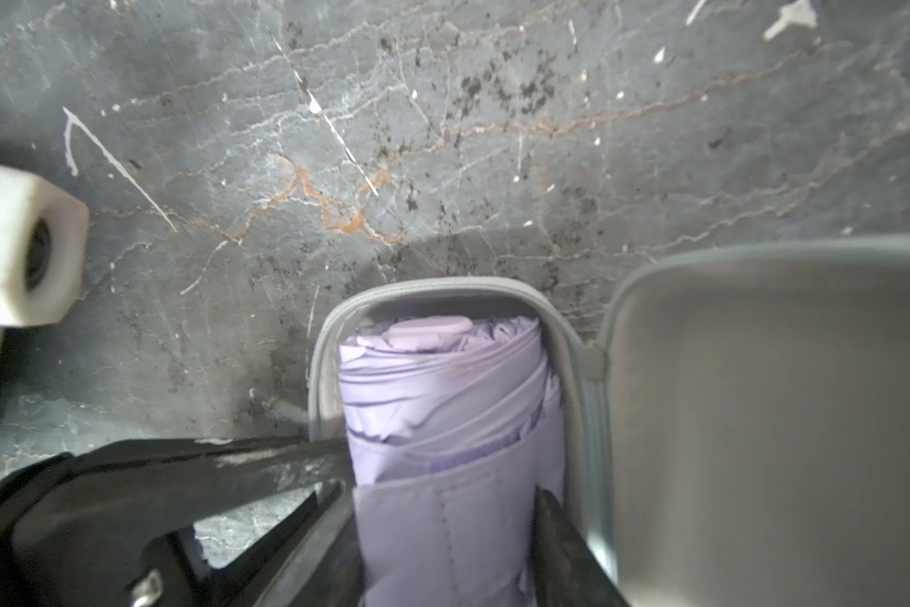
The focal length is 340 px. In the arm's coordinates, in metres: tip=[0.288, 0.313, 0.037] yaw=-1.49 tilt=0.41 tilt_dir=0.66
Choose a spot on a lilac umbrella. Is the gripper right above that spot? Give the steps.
Lilac umbrella: pixel (442, 406)
Going straight down, the gripper lands at: (465, 505)
Error right in the image: about -0.001 m
Error up in the image: about 0.033 m
Image right, in the arm's axes = (cos(yaw), sin(yaw)) = (cos(-1.49), sin(-1.49)) = (0.081, -0.997)
Image up, in the arm's axes = (-sin(yaw), cos(yaw)) = (0.997, 0.081)
Move = error right * image right + error up * image up = -0.001 * (0.081, -0.997) + 0.033 * (0.997, 0.081) = (0.033, 0.004) m
Goal = tip + move = (0.288, 0.313) + (0.033, 0.004) = (0.321, 0.317) m
Distance to move = sqrt(0.033^2 + 0.004^2) = 0.033 m
Lined up (within 0.02 m)? 0.033 >= 0.02, so no
